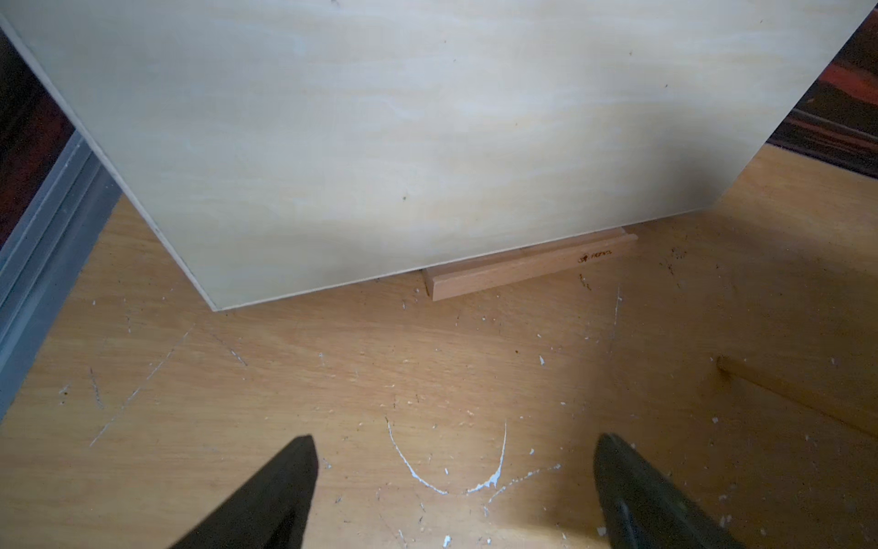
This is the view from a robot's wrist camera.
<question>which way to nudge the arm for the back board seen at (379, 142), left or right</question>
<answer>left</answer>
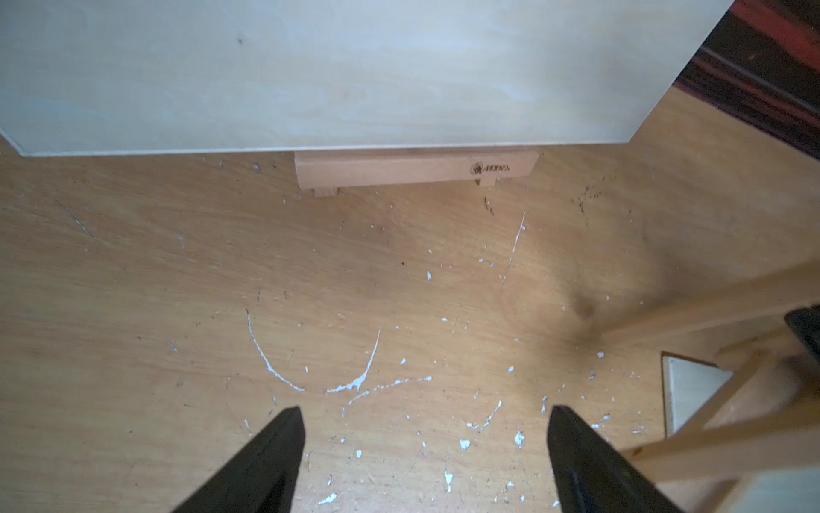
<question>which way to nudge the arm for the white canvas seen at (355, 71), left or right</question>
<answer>left</answer>
